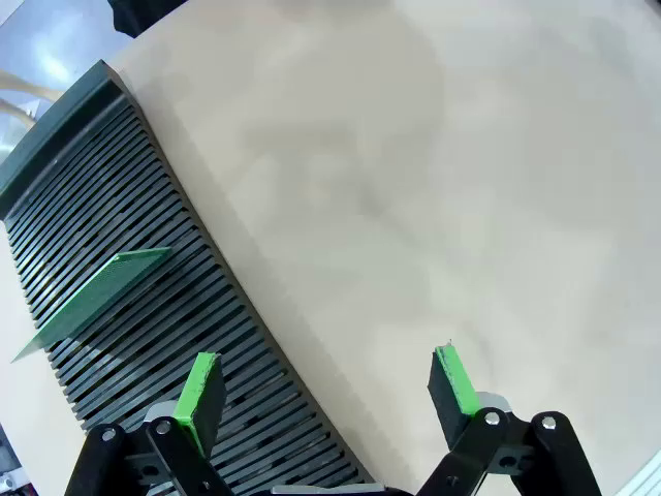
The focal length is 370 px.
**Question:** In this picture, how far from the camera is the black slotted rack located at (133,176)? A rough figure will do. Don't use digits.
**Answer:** twenty-five centimetres

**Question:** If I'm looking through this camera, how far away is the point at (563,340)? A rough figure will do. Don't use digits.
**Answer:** twenty-three centimetres

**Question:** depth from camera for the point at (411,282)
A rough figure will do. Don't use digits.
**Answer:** twenty-four centimetres

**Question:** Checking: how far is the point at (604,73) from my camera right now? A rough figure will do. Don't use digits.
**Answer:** twenty-five centimetres

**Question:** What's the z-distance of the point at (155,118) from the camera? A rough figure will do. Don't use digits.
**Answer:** twenty-eight centimetres

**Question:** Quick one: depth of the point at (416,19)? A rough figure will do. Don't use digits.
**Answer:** twenty-seven centimetres

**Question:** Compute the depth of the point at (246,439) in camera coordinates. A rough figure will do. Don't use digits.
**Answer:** twenty-two centimetres

